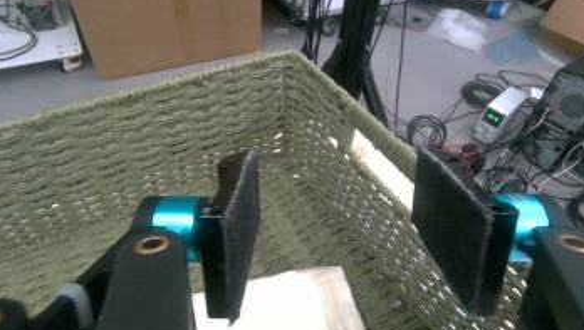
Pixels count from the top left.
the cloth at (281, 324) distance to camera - 236 mm
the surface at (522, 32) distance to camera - 2178 mm
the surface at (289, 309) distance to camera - 243 mm
